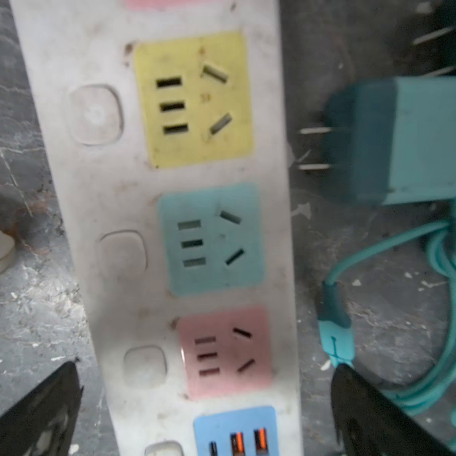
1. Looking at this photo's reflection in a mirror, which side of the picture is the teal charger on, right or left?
left
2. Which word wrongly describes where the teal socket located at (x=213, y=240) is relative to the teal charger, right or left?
right
